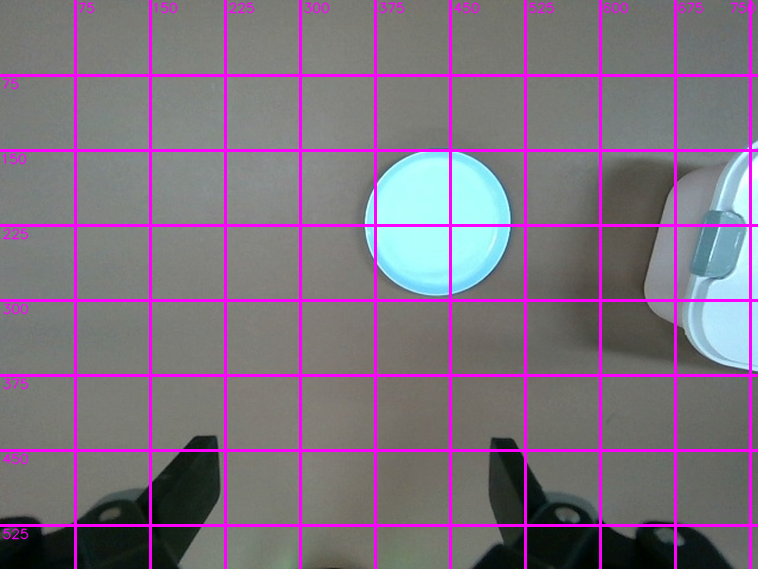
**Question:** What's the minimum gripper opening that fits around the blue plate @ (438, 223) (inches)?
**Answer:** 7.4 inches

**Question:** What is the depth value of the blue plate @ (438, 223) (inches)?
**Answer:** 23.7 inches

